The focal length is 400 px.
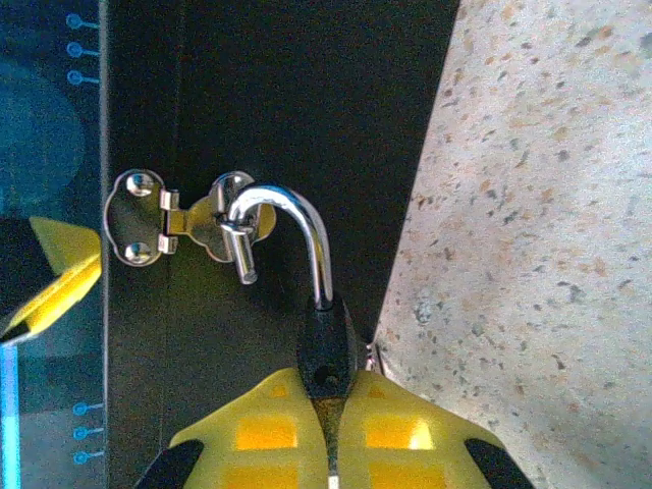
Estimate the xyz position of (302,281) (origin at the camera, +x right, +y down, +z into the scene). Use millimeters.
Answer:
(-8, 10, 119)

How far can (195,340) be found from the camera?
11.0 centimetres

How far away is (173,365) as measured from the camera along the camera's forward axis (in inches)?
4.34

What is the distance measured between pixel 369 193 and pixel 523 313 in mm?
54

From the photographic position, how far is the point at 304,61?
0.098 meters

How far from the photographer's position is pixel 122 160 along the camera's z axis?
0.086 metres

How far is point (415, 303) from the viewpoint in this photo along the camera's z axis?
12.4 cm

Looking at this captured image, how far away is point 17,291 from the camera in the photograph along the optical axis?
195mm

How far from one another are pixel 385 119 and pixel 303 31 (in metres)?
0.033

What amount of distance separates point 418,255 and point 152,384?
0.085 meters

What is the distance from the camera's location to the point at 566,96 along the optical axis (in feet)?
0.271

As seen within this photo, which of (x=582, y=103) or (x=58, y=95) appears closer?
(x=582, y=103)

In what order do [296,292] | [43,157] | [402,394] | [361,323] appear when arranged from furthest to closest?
[43,157] > [361,323] > [296,292] > [402,394]

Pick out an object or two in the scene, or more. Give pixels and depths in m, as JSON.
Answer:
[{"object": "silvery hasp", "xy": [184, 218], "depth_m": 0.094}, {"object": "padlock", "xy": [324, 347], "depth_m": 0.086}]

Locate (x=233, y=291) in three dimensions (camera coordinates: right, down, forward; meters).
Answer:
(-0.026, 0.012, 0.110)

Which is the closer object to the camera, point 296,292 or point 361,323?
point 296,292

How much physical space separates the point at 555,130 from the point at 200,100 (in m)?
0.078

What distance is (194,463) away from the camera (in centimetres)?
5.8
